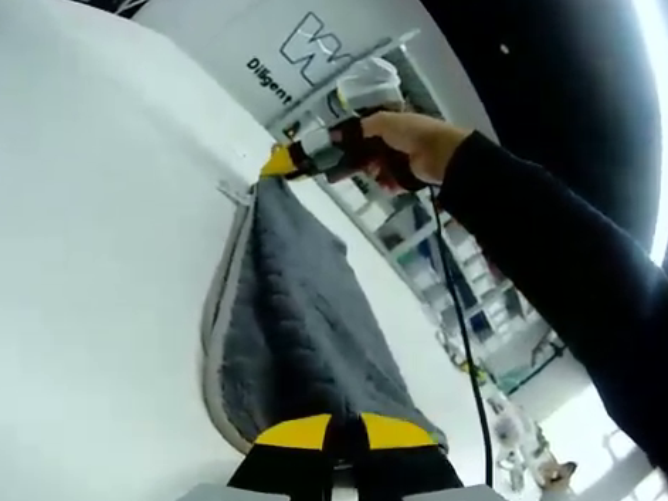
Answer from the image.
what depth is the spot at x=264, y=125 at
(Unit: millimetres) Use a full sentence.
Relative to the camera, the spot at x=264, y=125 sits at a depth of 2402 millimetres.
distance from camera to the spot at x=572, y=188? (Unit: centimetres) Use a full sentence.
The z-distance from the camera to the spot at x=572, y=188 is 236.0 centimetres.
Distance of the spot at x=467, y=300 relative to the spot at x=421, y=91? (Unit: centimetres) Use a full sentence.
The estimated distance from the spot at x=467, y=300 to the spot at x=421, y=91 is 260.9 centimetres.
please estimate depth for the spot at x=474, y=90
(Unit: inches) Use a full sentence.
In this image, the depth of the spot at x=474, y=90 is roughly 99.8 inches.
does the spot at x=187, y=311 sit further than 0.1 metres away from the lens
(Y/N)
Y
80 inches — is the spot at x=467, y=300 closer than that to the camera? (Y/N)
N
